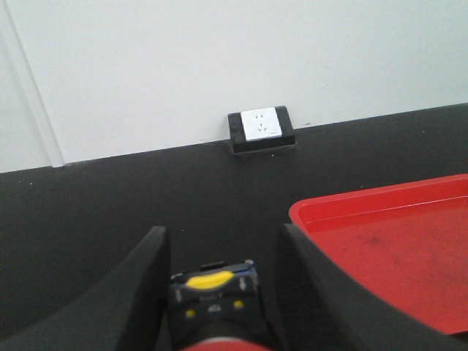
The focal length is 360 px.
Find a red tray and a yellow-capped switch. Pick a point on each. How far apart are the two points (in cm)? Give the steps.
Red tray: pixel (397, 238), depth ~ 52.5 cm
Yellow-capped switch: pixel (207, 281), depth ~ 10.4 cm
Offset across the image ~ 26.2 cm
Depth offset = 52.5 - 10.4 = 42.1 cm
Straight-line distance = sqrt(offset across the image**2 + depth offset**2) = sqrt(26.2**2 + 42.1**2) = 49.6 cm
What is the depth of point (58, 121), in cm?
86.5
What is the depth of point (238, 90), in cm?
87.5
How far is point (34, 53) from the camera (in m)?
0.79
